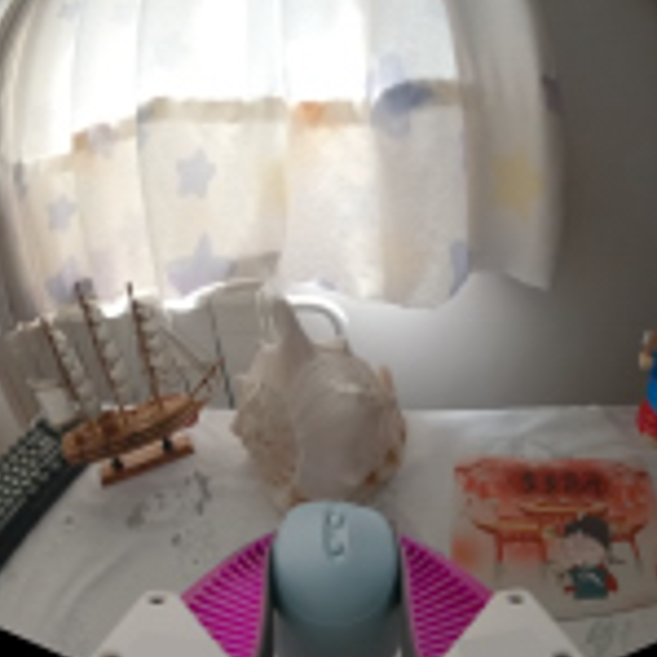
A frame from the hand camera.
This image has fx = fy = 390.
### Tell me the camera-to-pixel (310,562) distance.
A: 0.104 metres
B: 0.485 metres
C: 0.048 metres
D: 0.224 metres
A

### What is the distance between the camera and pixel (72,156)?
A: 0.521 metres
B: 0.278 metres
A

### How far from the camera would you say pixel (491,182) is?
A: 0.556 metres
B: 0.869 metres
A

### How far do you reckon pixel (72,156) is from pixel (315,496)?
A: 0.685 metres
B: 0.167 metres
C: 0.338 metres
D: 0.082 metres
A

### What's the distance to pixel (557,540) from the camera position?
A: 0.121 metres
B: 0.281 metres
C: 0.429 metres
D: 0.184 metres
B

